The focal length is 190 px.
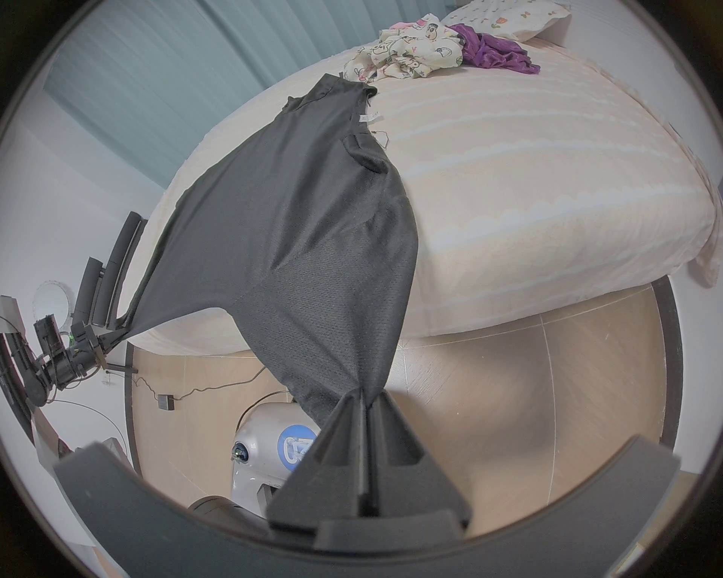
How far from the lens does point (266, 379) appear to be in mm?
638

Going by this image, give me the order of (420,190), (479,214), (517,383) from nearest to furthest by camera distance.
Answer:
(479,214) < (420,190) < (517,383)

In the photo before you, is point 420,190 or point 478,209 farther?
point 420,190

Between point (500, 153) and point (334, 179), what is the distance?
169 millimetres

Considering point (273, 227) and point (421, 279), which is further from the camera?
point (273, 227)

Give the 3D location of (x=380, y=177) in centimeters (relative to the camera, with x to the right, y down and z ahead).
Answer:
(1.8, -10.5, 16.8)

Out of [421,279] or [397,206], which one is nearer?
[397,206]

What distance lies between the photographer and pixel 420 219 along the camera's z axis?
0.486 ft

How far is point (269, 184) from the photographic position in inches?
9.18

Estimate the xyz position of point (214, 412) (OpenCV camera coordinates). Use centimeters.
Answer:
(-68.4, 57.1, 68.0)

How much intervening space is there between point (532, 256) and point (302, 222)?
21.4 cm

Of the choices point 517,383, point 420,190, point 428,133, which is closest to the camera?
point 420,190

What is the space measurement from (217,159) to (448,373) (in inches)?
34.99

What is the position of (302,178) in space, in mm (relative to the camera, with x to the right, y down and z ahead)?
(-67, -127, 200)

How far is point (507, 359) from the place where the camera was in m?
0.431

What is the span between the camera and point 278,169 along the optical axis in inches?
9.31

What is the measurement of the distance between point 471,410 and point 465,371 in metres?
0.130

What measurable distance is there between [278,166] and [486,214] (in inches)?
10.73

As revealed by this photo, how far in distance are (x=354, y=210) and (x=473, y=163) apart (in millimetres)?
121

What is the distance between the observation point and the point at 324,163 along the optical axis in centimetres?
20.5

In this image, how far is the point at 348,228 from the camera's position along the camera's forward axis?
0.520 feet

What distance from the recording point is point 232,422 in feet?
2.065

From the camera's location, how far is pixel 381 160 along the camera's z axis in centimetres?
16.4
